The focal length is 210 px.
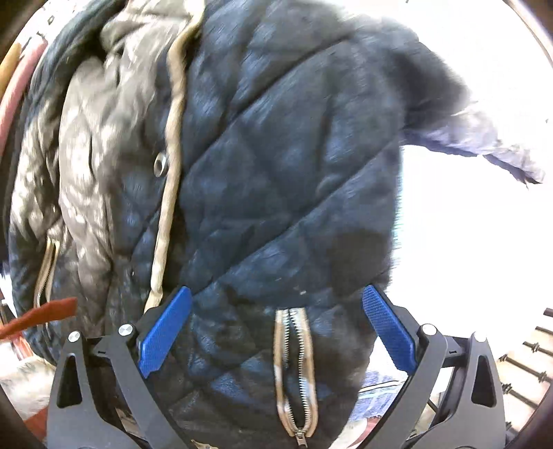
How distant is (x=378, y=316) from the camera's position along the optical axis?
88 mm

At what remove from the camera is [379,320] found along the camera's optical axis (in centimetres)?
8.7

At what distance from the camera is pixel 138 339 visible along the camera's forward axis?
5.9 cm

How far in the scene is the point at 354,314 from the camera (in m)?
0.12

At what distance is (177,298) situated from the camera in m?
0.09

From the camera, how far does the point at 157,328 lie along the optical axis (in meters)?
0.07

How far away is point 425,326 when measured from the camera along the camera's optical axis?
6.3 cm

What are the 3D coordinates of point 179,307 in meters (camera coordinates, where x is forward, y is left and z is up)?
(0.094, 0.049, -0.042)

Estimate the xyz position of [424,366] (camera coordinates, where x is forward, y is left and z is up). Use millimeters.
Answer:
(43, -47, -45)

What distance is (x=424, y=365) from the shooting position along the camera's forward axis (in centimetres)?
4.4

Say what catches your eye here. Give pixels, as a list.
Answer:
- red strap (41,314)
- silver zipper (296,366)
- dark navy quilted jacket (276,165)
